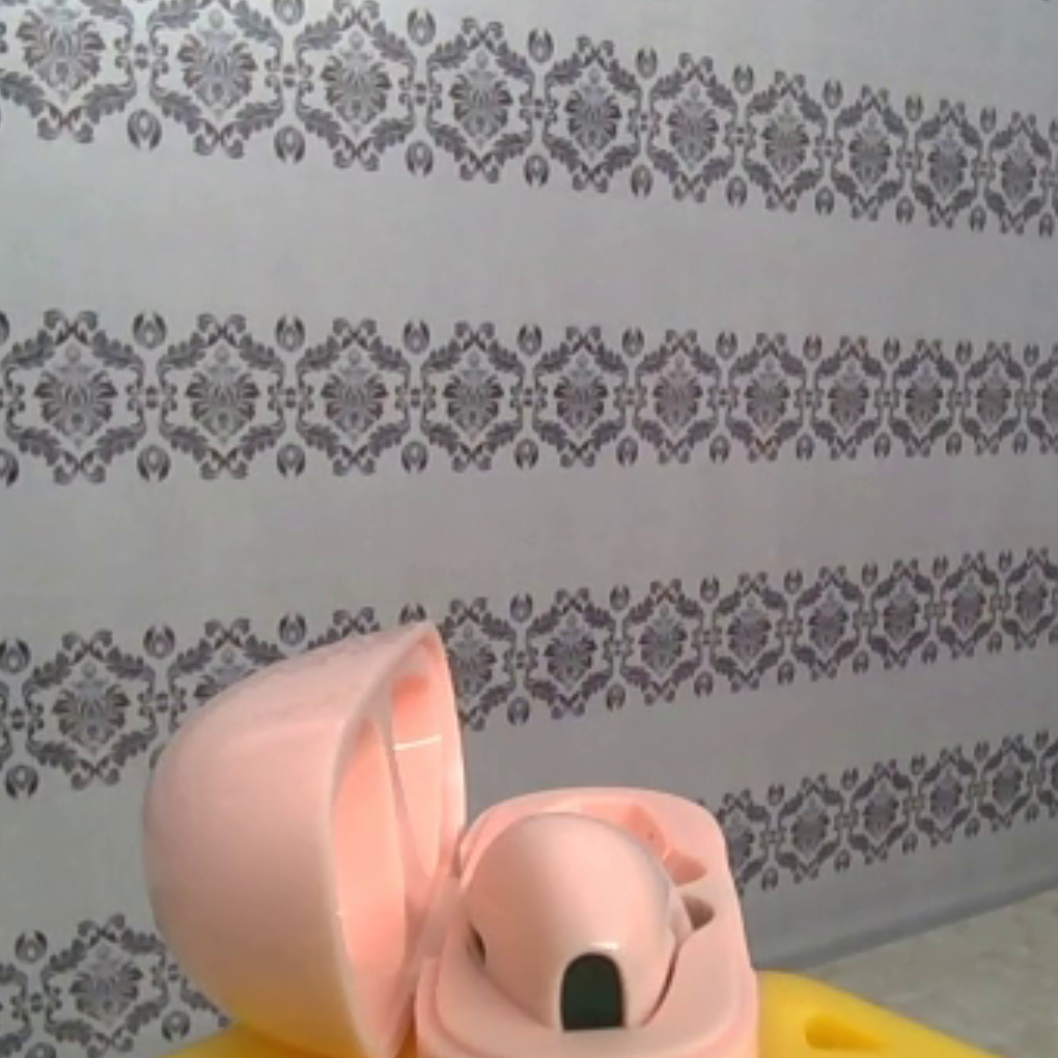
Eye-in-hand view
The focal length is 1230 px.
Which item is narrower across in real life, the pink earbud or the lid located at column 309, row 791? The pink earbud
Which direction, right or left, would a robot push the lid to get it to the pink earbud? Right
To get to the pink earbud, must the pink case located at column 331, row 900 move right or left in the picture? Right
